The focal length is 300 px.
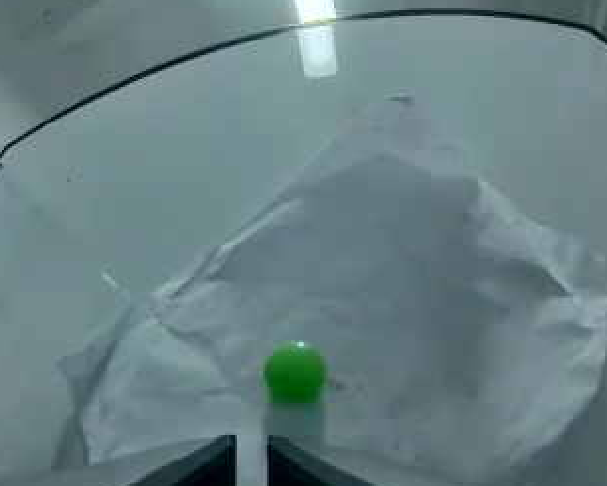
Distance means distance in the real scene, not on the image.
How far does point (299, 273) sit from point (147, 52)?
1687 mm

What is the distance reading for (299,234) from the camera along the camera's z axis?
0.184 m

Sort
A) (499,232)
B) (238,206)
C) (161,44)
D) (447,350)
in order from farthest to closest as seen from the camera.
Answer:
(161,44) → (238,206) → (499,232) → (447,350)

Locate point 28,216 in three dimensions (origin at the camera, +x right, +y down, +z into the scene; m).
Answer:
(-0.341, -0.048, 0.283)

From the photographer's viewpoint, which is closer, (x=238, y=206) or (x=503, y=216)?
(x=503, y=216)

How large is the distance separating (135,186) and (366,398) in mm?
263

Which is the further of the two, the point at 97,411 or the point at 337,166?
the point at 337,166

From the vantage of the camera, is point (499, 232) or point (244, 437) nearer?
point (244, 437)

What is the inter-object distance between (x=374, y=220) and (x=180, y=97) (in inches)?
12.22

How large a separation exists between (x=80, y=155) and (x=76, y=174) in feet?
0.168

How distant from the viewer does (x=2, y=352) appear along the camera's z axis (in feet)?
0.560

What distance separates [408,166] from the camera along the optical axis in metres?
0.208

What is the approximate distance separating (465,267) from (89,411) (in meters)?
0.236

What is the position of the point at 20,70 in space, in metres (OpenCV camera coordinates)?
(-1.584, -1.122, 1.200)

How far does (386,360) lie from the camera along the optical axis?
5.36 inches

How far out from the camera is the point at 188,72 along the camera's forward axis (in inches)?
15.75

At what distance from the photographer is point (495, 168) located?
0.649 ft

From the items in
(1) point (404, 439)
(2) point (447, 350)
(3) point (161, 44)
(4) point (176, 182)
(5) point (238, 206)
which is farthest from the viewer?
(3) point (161, 44)

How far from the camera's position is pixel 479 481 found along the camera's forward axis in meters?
0.098

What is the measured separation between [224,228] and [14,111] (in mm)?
2108

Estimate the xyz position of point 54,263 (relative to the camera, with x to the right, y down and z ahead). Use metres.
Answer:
(-0.231, 0.012, 0.220)

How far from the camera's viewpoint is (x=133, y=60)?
1309mm

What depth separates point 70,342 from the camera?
16.8 centimetres
